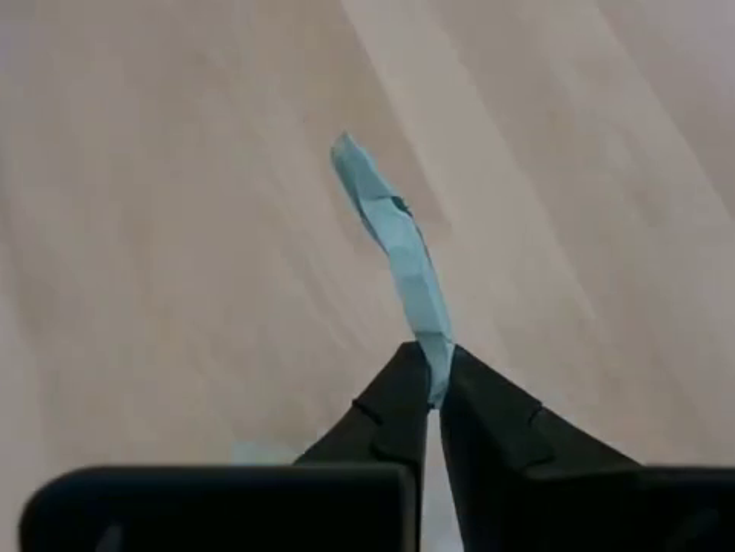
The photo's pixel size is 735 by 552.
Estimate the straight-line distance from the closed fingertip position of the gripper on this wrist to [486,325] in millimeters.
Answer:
113

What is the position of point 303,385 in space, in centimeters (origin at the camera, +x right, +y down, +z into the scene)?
(-2.6, 4.5, 20.3)

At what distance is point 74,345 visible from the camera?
0.667ft

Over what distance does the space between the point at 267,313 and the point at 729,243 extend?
221mm

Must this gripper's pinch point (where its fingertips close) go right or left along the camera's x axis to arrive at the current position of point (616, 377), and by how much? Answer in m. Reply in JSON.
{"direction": "right", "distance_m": 0.094}

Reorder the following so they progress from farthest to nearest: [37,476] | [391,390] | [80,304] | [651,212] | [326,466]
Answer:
1. [651,212]
2. [80,304]
3. [37,476]
4. [391,390]
5. [326,466]

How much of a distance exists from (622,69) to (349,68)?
14.6 cm

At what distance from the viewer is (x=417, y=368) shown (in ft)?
0.294

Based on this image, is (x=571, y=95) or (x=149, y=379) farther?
(x=571, y=95)

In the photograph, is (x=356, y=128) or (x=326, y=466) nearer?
(x=326, y=466)

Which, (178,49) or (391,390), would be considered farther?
(178,49)

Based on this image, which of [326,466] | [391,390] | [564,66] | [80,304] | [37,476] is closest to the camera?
[326,466]

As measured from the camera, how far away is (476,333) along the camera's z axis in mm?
213

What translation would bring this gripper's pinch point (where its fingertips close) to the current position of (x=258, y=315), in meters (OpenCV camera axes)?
(-0.060, -0.002, 0.102)

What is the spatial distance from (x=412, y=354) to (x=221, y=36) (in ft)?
0.732

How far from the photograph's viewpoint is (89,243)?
217 mm

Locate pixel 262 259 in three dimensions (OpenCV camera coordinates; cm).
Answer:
(-4.6, -0.7, 21.8)

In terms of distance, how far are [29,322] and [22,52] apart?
0.137 metres

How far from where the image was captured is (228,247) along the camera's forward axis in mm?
219

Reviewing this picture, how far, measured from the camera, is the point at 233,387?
0.202 metres

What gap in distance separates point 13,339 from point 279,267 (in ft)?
0.363

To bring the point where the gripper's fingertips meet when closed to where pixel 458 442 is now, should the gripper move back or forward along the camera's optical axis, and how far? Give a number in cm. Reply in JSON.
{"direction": "back", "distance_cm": 2.5}

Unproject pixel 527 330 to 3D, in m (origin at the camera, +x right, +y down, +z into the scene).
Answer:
(0.070, 0.024, 0.215)

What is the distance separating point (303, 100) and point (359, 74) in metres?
0.032

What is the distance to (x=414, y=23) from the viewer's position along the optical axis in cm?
26.2

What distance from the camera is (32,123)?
232 millimetres

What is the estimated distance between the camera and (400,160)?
237 mm
